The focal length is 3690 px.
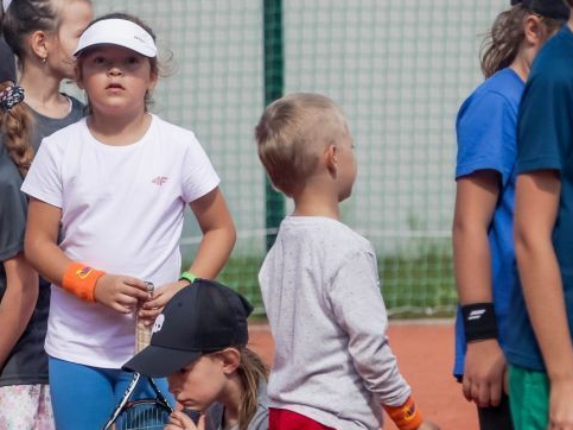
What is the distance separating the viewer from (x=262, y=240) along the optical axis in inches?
942

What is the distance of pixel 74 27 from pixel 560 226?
3.48 meters

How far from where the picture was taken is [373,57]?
25976 millimetres

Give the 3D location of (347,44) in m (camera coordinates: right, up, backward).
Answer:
(0.42, 1.19, -25.95)

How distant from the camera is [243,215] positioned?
25.1m

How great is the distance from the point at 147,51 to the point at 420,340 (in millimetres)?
11594

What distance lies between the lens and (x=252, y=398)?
8.72m

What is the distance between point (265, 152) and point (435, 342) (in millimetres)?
12641

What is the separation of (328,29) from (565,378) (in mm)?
18866

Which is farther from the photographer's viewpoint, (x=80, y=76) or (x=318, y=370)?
(x=80, y=76)

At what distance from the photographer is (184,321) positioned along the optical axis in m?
8.45

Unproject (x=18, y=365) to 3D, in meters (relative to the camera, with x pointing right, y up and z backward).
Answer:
(-0.72, -0.40, -9.92)

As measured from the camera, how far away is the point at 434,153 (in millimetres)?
25955

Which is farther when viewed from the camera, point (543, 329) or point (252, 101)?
point (252, 101)

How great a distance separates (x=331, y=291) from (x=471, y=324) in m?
0.37

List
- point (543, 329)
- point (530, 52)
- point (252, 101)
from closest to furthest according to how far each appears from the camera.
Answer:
point (543, 329) → point (530, 52) → point (252, 101)

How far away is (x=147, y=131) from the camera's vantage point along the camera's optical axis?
9700mm

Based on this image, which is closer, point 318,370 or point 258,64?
point 318,370

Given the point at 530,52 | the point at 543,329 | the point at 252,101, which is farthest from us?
the point at 252,101

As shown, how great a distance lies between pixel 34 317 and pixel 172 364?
5.44 feet

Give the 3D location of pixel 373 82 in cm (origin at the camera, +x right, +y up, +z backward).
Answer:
(61, 93, -2588)

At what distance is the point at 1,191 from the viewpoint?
9.79m

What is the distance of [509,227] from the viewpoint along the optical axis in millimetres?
8006
